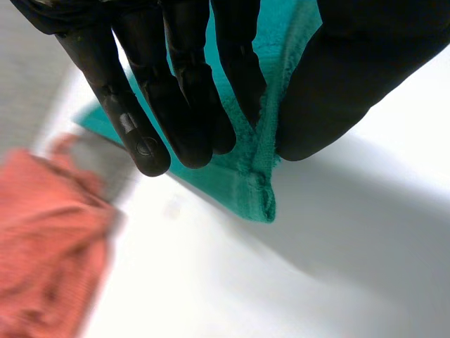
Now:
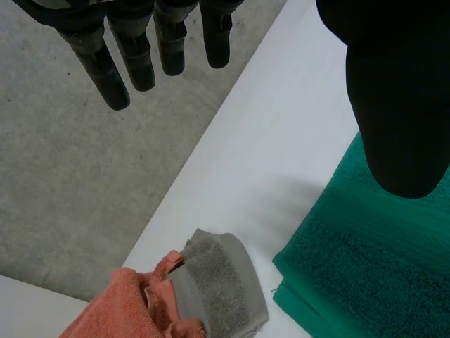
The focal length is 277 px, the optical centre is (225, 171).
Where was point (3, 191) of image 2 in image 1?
out of view
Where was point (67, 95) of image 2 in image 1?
out of view
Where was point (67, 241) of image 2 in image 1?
out of view
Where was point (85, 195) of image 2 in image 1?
out of view
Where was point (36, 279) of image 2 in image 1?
out of view
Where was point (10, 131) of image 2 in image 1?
out of view
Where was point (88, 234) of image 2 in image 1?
out of view
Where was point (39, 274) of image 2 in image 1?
out of view
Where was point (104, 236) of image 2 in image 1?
out of view
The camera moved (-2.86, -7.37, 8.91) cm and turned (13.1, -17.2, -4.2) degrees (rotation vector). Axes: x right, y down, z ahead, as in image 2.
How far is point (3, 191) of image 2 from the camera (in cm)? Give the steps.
In image 1: out of view, so can't triangulate
Depth ≈ 55.9 cm
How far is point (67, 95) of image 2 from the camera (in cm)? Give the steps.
In image 1: out of view, so can't triangulate
Depth ≈ 57.9 cm
